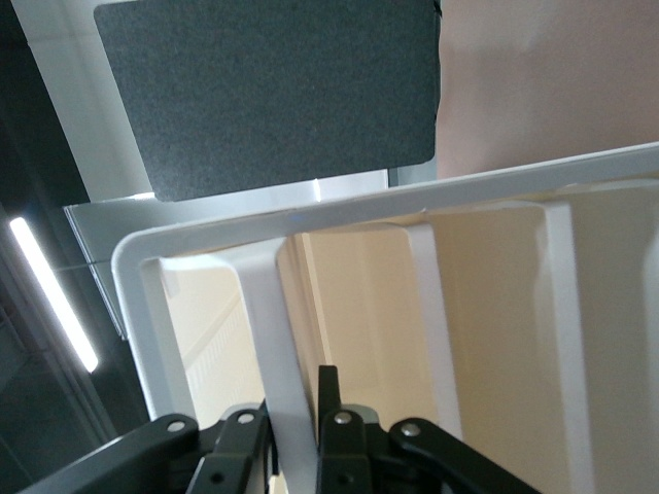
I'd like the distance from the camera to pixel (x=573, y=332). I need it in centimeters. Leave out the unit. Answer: 19.8
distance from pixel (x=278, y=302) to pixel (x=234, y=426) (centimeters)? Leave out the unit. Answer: 3.7
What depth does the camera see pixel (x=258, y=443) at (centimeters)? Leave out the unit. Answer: 10.6
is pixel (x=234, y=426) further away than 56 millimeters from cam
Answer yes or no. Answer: Yes.
